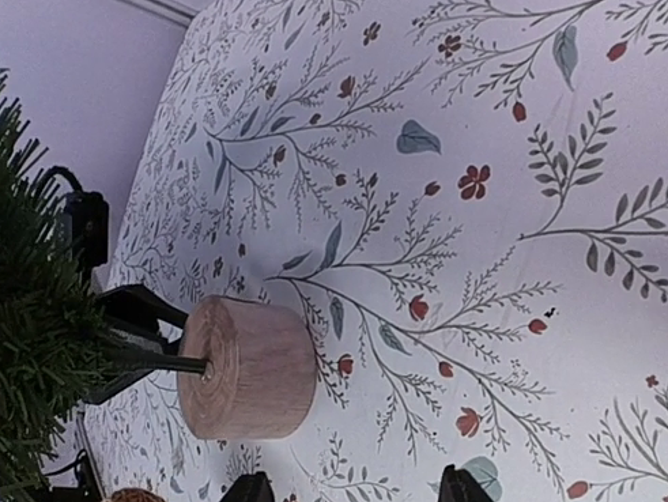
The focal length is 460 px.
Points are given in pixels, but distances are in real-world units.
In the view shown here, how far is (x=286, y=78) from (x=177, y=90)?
1.056 ft

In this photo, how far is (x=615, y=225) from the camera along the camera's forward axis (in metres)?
0.140

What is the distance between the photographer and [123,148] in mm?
709

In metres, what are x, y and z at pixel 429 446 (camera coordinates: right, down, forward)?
(0.040, 0.082, 0.180)

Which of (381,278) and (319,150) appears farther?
(319,150)

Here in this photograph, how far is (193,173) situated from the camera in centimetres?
45.8

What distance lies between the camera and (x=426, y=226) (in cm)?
20.8

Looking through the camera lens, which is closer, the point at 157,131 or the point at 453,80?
the point at 453,80

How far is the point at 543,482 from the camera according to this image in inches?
5.46

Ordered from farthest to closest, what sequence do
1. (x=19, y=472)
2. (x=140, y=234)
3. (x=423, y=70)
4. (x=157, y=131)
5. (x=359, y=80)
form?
1. (x=157, y=131)
2. (x=140, y=234)
3. (x=359, y=80)
4. (x=423, y=70)
5. (x=19, y=472)

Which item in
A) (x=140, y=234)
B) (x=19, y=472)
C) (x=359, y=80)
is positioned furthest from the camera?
(x=140, y=234)

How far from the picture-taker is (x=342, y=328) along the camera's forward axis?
23.8 centimetres

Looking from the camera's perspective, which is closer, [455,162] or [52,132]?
[455,162]

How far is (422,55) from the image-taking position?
9.21 inches

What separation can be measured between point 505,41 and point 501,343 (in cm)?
13.7

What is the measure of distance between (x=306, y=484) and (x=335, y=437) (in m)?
0.037

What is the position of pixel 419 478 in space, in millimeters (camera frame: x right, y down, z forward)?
(36, 97, 179)

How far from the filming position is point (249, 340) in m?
0.228

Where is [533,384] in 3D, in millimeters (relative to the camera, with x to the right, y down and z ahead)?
(72, 48, 152)

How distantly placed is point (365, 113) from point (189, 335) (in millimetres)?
167

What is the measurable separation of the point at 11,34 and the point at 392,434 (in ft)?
2.513

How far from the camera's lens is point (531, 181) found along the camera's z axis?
171 mm

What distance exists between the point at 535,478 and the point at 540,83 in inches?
6.14
